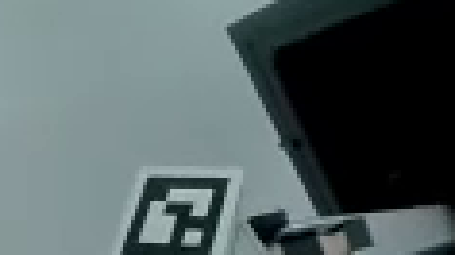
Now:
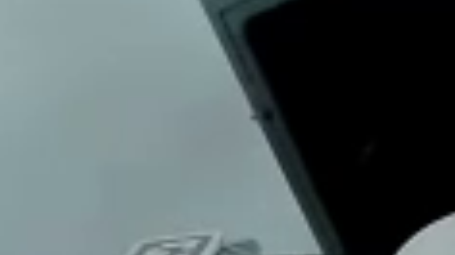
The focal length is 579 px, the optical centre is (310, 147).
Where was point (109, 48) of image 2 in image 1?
[128, 74]
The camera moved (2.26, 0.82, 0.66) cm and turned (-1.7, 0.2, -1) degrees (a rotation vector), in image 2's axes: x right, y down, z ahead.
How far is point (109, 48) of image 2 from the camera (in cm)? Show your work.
Match in image 1: (128, 74)
Lens distortion: too large to triangulate
Depth ~ 73.9 cm
